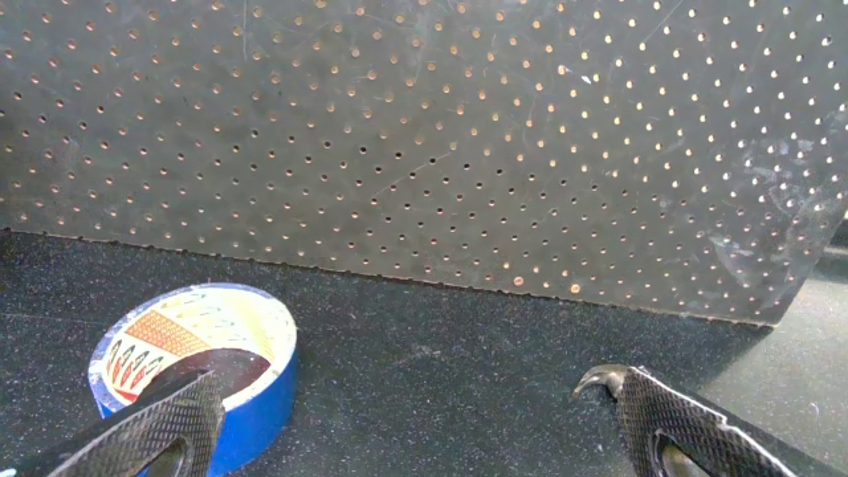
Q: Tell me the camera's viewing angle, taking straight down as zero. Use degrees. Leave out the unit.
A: 60
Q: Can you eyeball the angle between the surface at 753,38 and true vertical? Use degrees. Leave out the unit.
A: 5
